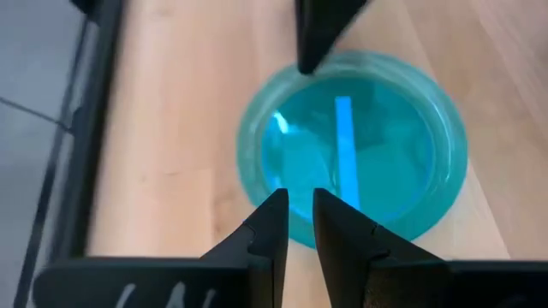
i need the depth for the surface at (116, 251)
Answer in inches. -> Around 8.8in.
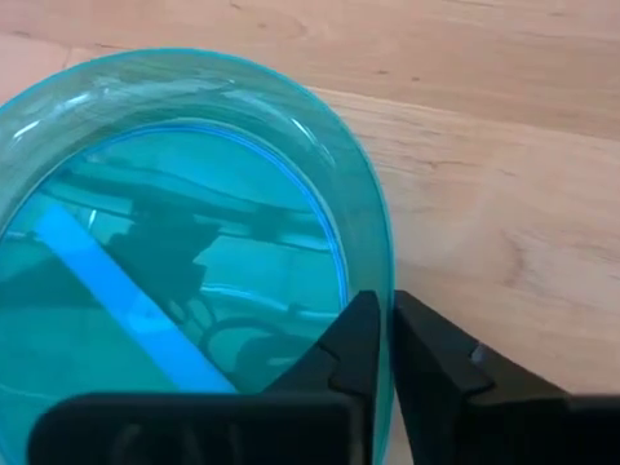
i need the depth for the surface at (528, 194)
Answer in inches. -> Around 4.6in.
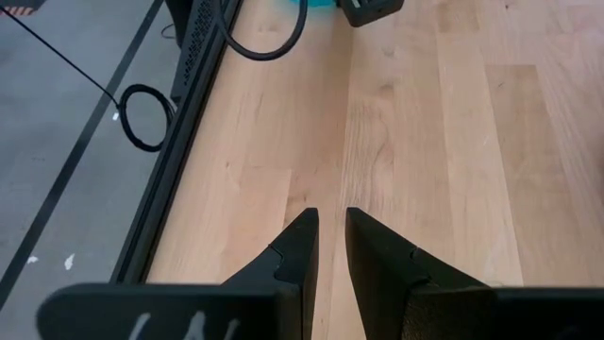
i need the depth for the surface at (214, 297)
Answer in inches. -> Around 1.3in.
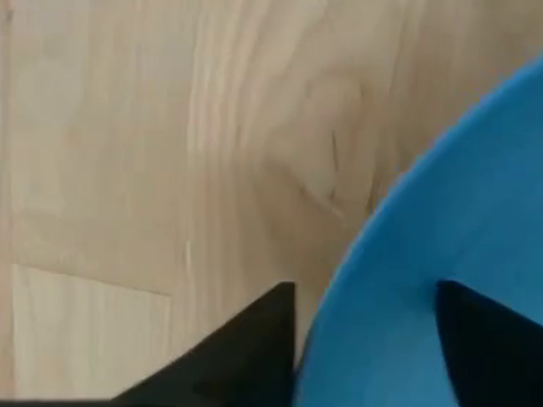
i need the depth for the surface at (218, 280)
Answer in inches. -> Around 4.9in.
